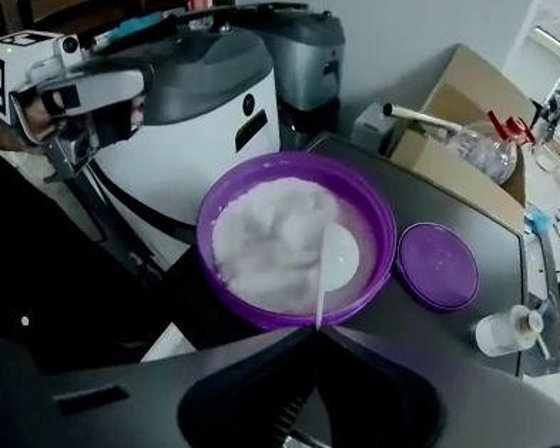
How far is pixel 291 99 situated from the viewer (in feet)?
2.876

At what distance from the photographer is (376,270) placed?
0.546 feet

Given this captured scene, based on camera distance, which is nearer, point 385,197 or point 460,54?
point 385,197

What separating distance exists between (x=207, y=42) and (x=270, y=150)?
0.378m

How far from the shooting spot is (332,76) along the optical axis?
933 mm

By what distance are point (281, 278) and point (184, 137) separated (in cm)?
35.4

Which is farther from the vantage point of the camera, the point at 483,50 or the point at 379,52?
the point at 379,52

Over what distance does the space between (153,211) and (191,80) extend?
1.034 feet

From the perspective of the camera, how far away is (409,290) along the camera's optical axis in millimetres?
289

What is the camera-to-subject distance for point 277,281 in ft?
0.569

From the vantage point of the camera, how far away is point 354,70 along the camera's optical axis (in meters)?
1.100

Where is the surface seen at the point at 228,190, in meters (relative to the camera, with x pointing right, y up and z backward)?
(-0.050, 0.032, -0.211)

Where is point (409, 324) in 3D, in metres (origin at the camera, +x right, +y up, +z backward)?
(0.186, -0.151, -0.263)

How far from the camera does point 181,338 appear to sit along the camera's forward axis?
0.311 meters

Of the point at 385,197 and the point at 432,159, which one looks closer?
the point at 385,197

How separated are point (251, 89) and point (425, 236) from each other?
494 millimetres

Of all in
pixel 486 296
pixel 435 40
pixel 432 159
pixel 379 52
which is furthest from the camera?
pixel 379 52

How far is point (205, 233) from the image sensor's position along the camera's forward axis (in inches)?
7.40

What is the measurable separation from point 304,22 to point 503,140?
2.780 feet

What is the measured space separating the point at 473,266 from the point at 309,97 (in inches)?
36.35

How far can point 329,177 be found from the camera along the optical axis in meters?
0.225

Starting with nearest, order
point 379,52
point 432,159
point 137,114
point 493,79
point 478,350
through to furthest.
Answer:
1. point 137,114
2. point 478,350
3. point 432,159
4. point 493,79
5. point 379,52

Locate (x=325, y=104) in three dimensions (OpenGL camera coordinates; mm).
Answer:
(222, 627, -1028)
